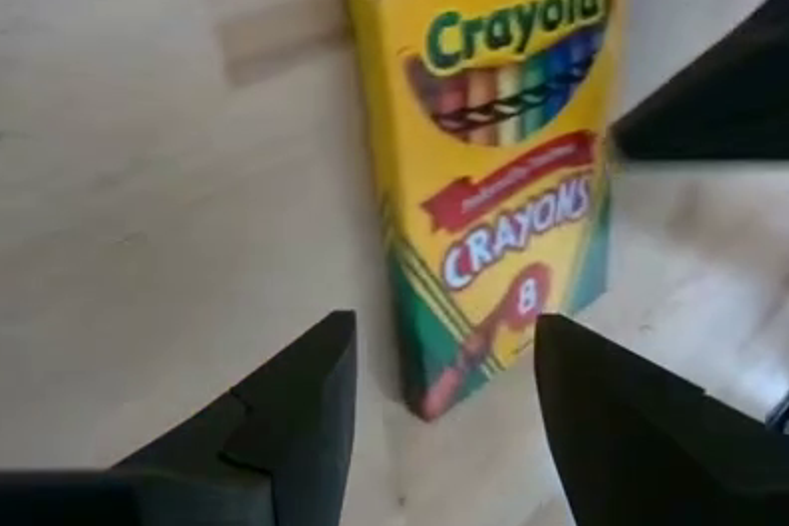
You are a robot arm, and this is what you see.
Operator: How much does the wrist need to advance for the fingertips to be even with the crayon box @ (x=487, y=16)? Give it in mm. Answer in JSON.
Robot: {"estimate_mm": 29}
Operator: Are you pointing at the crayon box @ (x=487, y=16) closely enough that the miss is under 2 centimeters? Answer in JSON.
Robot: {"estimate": false}
